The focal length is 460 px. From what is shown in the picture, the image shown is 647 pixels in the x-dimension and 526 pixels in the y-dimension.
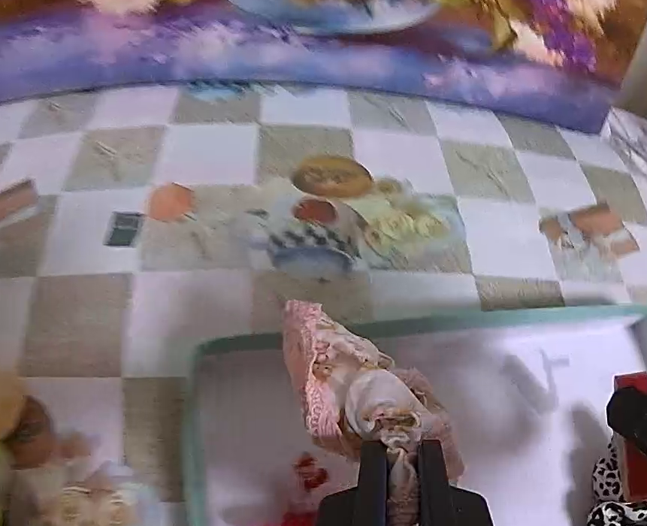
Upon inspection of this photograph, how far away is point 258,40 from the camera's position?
32.4 centimetres

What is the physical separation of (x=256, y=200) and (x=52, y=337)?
0.470 ft

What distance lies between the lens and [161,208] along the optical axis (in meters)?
0.269

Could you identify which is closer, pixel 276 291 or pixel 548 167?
pixel 276 291

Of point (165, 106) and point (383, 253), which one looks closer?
point (383, 253)

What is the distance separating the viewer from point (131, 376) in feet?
0.695

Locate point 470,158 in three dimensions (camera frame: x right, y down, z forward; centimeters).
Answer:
(10.8, -8.1, 32.9)

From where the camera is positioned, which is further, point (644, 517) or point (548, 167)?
point (548, 167)

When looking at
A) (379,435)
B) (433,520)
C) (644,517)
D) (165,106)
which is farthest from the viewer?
(165,106)

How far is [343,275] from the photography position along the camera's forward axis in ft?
0.846

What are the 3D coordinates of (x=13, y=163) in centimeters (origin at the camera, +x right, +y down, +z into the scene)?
(-23.1, -8.2, 28.1)

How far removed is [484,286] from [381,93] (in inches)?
7.34

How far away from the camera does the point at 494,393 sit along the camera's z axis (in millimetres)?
226

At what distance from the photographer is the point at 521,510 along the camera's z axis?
0.191 meters

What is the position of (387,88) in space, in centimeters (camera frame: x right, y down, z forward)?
(4.7, -14.4, 35.7)

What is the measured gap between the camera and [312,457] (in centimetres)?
18.4

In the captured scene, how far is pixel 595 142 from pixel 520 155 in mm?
114

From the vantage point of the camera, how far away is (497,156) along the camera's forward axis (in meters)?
0.336

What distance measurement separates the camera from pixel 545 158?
34.6cm

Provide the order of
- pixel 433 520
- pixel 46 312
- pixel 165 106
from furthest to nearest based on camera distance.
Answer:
pixel 165 106, pixel 46 312, pixel 433 520

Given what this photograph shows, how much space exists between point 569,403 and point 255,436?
176mm

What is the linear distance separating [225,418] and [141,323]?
0.228ft

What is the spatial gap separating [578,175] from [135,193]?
13.31 inches
